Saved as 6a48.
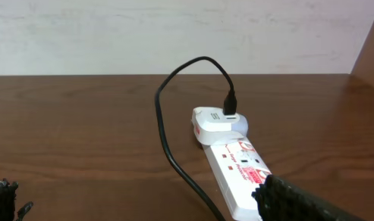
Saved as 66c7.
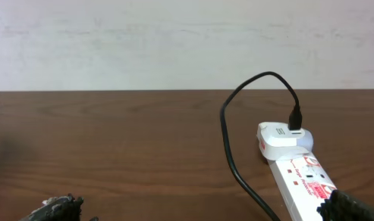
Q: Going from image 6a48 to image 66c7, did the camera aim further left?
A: yes
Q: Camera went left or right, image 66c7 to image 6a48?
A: right
